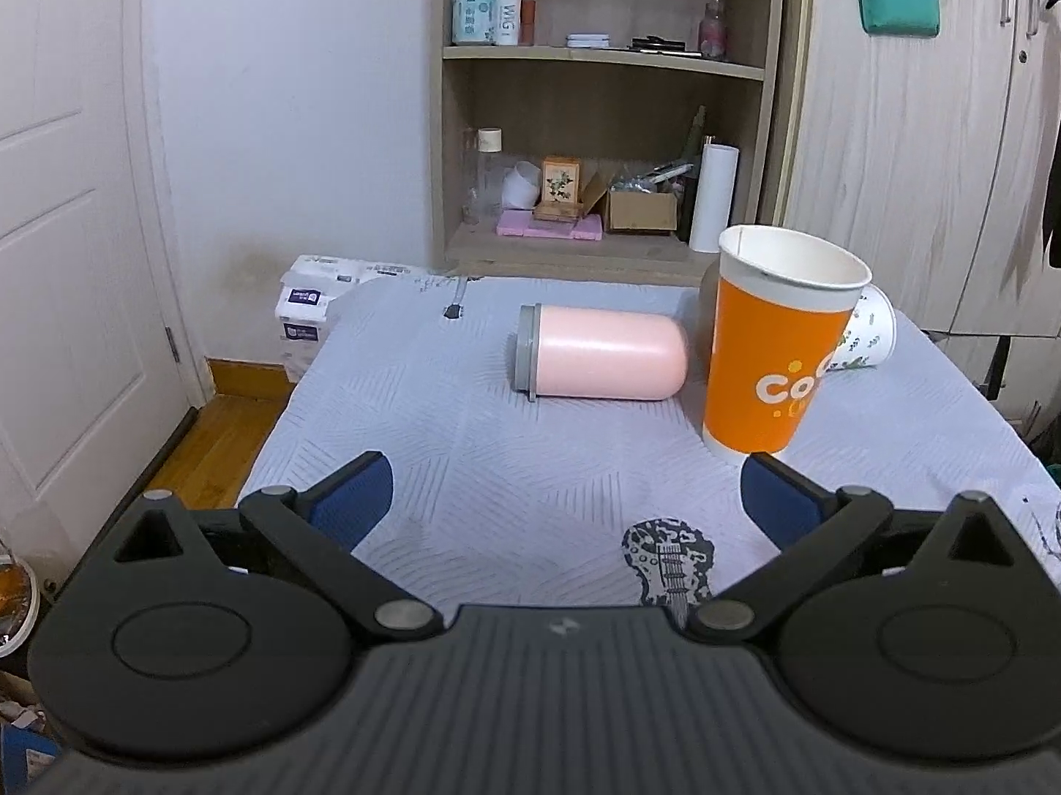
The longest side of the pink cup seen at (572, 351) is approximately five inches.
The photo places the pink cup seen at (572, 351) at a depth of fourteen inches.
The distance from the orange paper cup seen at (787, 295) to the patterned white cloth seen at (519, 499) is seven inches.
